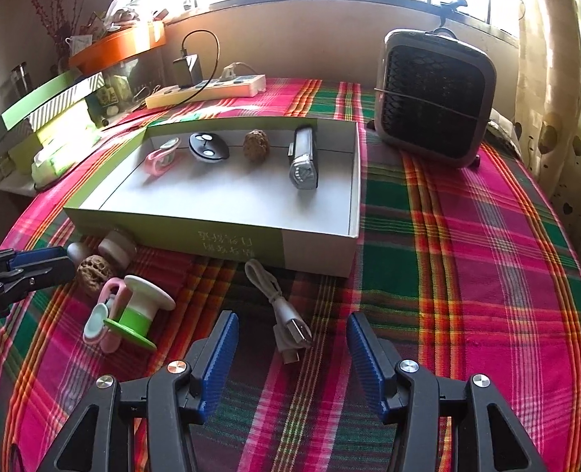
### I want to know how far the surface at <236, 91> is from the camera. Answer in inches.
15.1in

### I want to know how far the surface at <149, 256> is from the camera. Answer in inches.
6.4in

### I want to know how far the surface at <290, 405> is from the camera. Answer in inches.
3.9in

